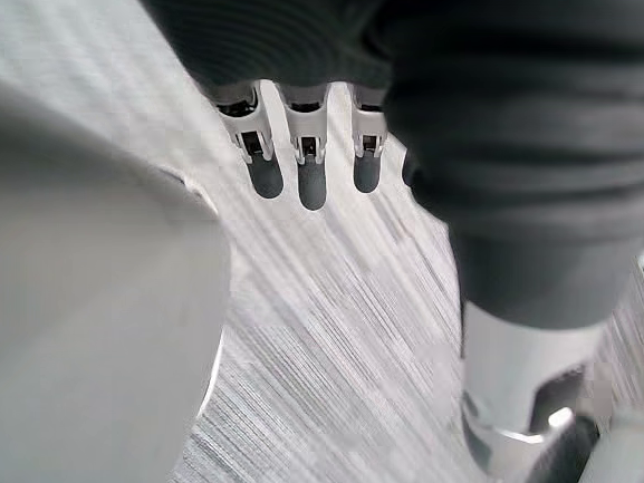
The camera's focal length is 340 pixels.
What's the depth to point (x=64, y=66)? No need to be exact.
Depth: 450 mm.
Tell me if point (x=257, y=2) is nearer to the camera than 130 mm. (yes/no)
Yes
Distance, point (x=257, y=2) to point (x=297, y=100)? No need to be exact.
About 67 mm, straight-line.
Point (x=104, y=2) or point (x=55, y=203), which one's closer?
Point (x=55, y=203), by the look of it.
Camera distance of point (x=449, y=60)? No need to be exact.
Point (x=449, y=60) sits about 47 mm away.
